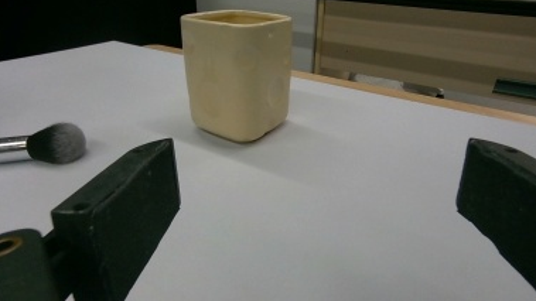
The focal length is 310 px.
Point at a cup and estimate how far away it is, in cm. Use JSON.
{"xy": [235, 74], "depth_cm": 25.2}
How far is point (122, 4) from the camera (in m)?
1.422
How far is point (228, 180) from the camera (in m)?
0.242
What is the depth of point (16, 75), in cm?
43.5
